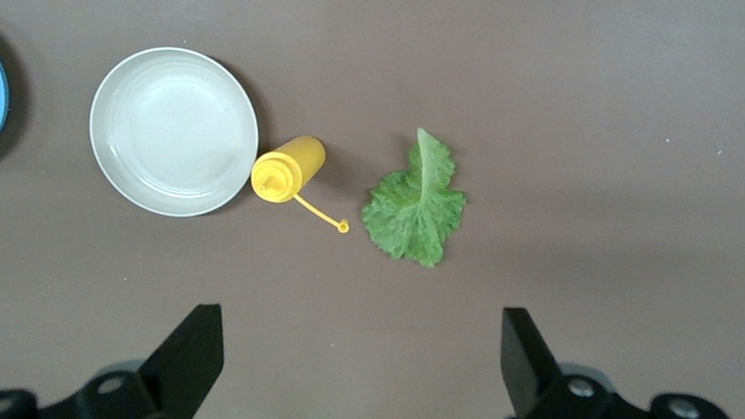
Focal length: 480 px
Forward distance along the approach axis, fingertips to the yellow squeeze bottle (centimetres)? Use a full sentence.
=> In the gripper's forward direction, the gap from the tips to the yellow squeeze bottle measures 26.7 centimetres.
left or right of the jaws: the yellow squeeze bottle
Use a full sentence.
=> For alignment with the yellow squeeze bottle, the direction of travel is left.
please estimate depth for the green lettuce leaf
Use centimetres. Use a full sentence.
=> The green lettuce leaf appears at a camera distance of 56.2 centimetres.
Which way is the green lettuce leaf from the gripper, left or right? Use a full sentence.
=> With respect to the fingers, the green lettuce leaf is located on the right.
